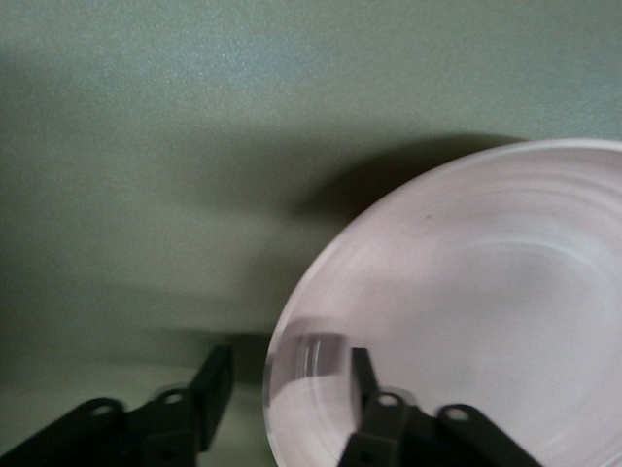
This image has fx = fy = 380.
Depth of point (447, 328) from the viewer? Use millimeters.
163 mm

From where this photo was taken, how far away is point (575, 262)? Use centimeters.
15.4 cm

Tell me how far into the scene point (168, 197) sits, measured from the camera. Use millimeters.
145 mm

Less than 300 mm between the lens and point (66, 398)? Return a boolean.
true

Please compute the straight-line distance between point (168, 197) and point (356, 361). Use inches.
3.8 in

